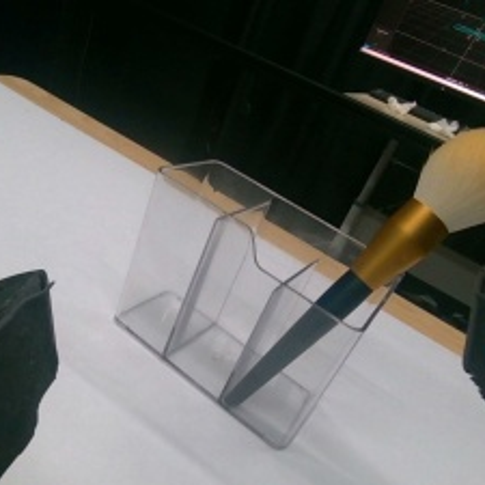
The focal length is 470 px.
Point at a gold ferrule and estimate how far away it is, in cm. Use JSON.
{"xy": [412, 233], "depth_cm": 22.3}
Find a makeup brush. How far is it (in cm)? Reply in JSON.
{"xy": [475, 169], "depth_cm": 20.8}
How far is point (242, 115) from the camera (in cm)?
165.8
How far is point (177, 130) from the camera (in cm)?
167.2
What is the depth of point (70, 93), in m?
1.515
